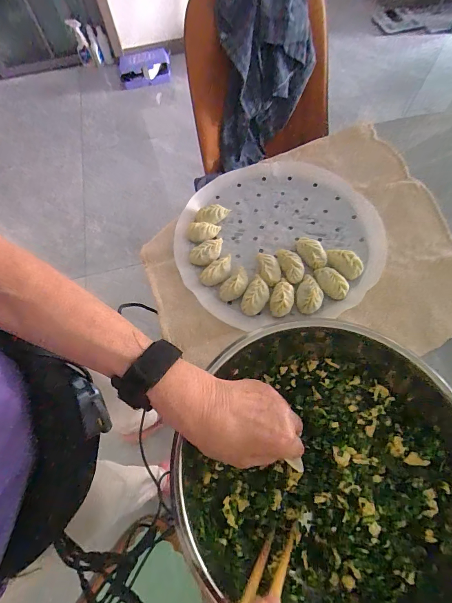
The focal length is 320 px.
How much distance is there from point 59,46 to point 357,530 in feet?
9.21

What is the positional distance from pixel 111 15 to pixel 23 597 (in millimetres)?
2572

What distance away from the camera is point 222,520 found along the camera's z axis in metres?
0.29

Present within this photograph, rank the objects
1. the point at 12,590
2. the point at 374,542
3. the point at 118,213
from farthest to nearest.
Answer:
1. the point at 118,213
2. the point at 12,590
3. the point at 374,542

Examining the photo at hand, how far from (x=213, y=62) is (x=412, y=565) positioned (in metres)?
0.98

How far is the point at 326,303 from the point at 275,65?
0.68 m

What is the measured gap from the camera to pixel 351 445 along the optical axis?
0.32m

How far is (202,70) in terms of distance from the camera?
826 millimetres

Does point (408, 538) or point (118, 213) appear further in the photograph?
point (118, 213)

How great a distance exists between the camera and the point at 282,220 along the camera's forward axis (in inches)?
18.98

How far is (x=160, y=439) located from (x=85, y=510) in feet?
1.91

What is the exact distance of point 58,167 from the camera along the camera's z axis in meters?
1.68

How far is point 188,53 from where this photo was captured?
0.82 m

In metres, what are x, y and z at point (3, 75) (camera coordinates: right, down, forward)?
(-1.331, -1.355, 1.922)

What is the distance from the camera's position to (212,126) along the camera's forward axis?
93.4 cm

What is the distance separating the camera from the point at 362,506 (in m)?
0.29

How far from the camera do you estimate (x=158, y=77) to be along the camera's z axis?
187.6cm

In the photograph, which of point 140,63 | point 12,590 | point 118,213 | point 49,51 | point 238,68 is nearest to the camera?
point 12,590

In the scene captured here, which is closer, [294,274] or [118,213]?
[294,274]

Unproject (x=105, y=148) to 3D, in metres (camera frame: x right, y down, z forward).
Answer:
(-0.649, -0.822, 1.721)

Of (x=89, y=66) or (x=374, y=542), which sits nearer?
(x=374, y=542)

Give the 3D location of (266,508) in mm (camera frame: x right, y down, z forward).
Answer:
(37, 190, 294)

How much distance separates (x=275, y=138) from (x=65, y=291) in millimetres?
889
